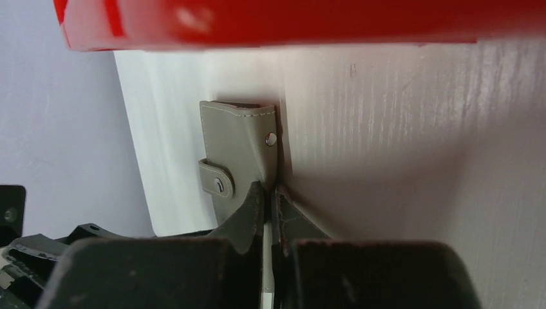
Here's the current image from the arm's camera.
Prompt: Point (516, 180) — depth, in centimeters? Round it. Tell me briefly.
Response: Point (516, 180) appears at a camera distance of 7 cm.

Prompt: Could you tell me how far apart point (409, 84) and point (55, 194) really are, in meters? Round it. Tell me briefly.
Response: The direct distance between point (409, 84) and point (55, 194) works out to 0.57 m.

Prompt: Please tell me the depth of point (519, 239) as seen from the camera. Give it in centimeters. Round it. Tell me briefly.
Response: Point (519, 239) appears at a camera distance of 7 cm.

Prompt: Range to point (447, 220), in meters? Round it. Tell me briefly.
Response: The range from the camera to point (447, 220) is 0.08 m.

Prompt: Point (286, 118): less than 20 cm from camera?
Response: yes

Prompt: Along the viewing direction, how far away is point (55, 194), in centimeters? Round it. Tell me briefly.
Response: Point (55, 194) lies at roughly 47 cm from the camera.

